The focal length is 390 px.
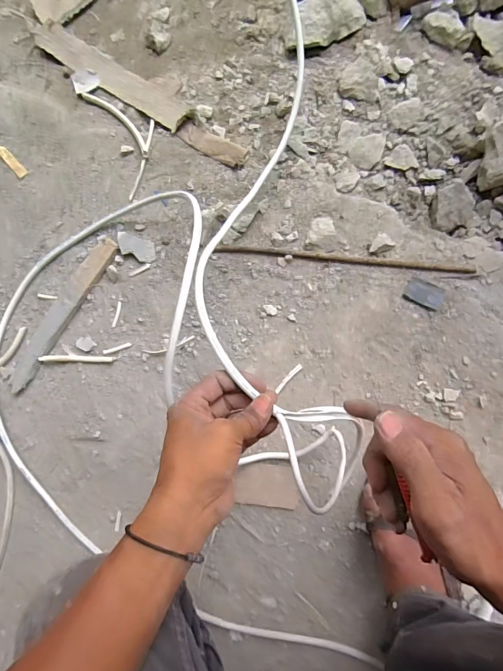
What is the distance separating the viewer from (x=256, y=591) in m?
0.537

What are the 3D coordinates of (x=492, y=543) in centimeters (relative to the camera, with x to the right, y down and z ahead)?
(14.5, 12.5, 23.6)

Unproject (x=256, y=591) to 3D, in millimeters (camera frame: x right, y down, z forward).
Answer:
(6, 350, 537)

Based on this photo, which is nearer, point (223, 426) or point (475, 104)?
point (223, 426)

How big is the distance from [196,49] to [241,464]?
61.4 centimetres

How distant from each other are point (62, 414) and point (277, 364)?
32.4 centimetres

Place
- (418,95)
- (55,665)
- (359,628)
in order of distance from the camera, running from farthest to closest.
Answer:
(418,95), (359,628), (55,665)

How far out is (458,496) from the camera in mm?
238

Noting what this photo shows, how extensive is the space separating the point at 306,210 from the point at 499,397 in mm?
362

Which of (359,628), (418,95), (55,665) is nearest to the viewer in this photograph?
(55,665)

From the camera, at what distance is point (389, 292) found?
0.539 m

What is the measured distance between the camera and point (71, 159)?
1.945ft

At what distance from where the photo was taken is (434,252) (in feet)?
1.765

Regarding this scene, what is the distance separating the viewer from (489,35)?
1.877 ft

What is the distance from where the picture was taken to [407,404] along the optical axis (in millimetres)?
534

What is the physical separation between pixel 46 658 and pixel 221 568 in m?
0.318

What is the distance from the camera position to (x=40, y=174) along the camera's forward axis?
599mm

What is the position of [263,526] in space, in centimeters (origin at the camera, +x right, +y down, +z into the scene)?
(1.7, 26.7, 54.9)

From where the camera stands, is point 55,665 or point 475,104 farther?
point 475,104

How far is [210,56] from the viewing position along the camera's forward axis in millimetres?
589

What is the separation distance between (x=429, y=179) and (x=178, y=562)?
0.581 metres

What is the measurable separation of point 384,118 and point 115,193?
408mm

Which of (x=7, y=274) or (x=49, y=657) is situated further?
(x=7, y=274)
